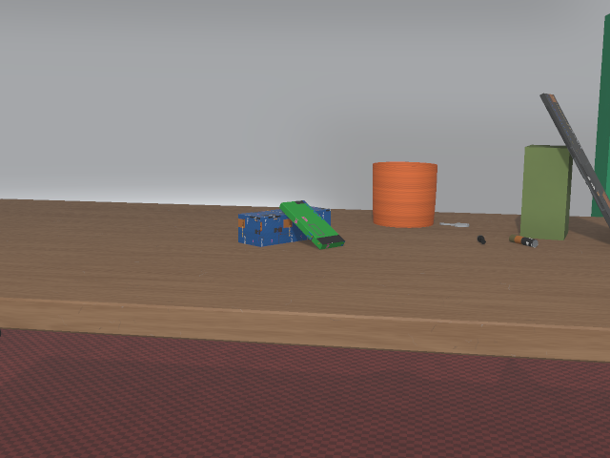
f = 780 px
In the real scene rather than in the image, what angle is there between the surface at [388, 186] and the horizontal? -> 89 degrees
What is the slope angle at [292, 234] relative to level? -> 90 degrees
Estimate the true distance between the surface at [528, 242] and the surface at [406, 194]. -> 20.7 centimetres
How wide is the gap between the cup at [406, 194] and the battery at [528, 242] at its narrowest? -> 15.3 centimetres
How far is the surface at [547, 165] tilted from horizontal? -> 90 degrees
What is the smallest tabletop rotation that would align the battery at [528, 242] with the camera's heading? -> 27 degrees
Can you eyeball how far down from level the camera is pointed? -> 9 degrees
